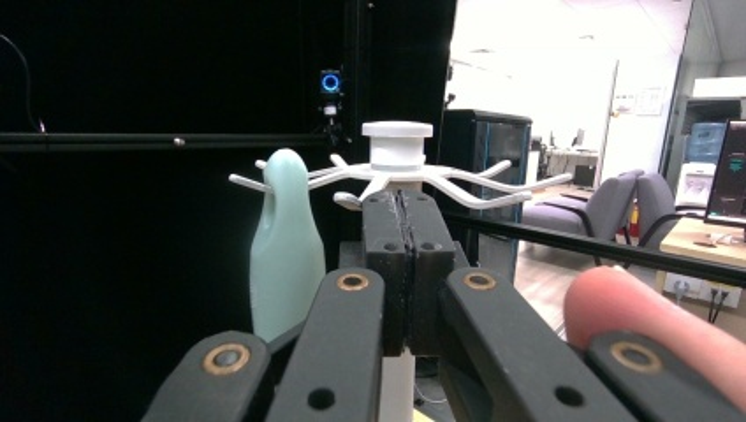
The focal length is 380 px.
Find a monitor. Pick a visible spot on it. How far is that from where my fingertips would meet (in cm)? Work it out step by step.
Where the fingertips would meet: at (402, 232), depth ≈ 11.2 cm
Monitor: at (725, 203), depth ≈ 133.4 cm
Ahead = object depth - fingertip depth = 133.4 - 11.2 = 122.2 cm
Right of the fingertips ≈ 123.4 cm
Down from the fingertips ≈ -3.2 cm
Distance = √(ahead² + right² + down²) = √(122.2² + 123.4² + (-3.2)²) = 173.7 cm
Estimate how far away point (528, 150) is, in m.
1.900
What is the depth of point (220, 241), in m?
1.206
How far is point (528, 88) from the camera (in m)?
4.304
